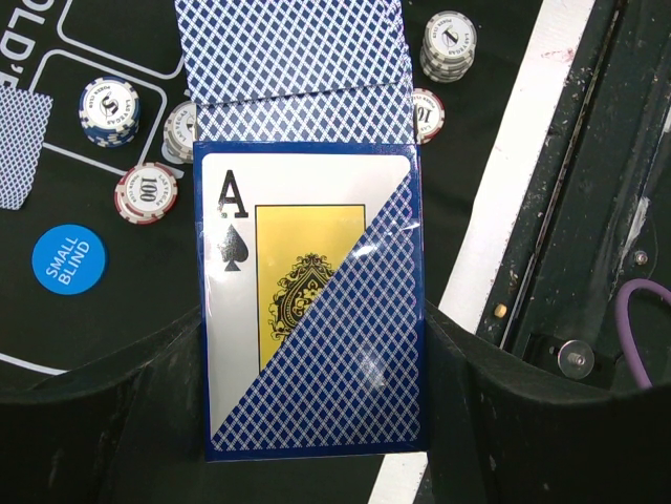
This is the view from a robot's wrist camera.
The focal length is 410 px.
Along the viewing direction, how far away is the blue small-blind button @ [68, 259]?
291 millimeters
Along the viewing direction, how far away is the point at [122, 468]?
70 millimeters
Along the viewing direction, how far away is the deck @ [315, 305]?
115 millimeters
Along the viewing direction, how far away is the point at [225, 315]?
112 millimeters
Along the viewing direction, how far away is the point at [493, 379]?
71 millimeters
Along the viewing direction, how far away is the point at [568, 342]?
315 millimeters
